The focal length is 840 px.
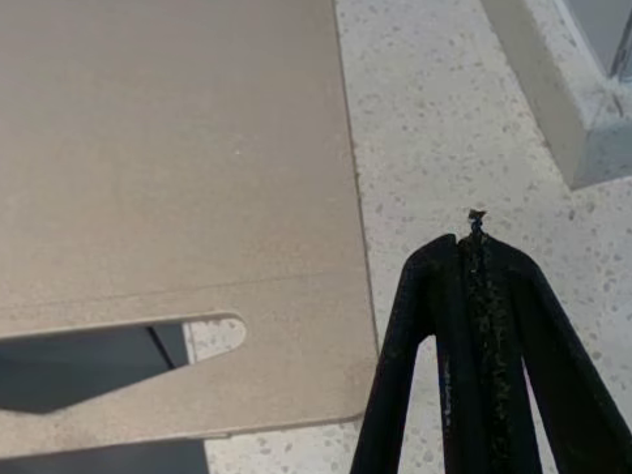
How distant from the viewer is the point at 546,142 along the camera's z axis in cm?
35.2

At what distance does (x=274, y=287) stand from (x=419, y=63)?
13.0cm

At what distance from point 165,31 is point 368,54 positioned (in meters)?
0.095

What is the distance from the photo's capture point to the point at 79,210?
35.3 centimetres

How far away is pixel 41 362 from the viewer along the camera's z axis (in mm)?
333

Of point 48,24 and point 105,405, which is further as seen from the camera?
point 48,24

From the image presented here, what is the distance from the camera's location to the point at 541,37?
0.322 metres

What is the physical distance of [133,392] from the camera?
0.313 meters

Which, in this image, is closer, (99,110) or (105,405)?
(105,405)

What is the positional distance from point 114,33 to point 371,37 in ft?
0.391

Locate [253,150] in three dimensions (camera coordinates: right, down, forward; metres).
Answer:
(-0.025, -0.036, 0.361)

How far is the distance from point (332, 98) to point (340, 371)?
127mm

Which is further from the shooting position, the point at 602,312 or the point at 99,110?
the point at 99,110

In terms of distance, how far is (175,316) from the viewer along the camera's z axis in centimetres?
32.4

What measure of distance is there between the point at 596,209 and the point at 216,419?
0.173 m

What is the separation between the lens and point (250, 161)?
358 millimetres

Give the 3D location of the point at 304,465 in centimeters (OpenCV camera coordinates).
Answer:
(-0.4, 8.3, 29.8)

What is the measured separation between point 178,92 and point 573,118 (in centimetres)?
17.3

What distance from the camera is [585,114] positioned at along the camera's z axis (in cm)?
30.7

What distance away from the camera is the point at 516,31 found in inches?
13.83

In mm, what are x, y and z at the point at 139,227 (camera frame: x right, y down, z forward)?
(-71, -3, 346)
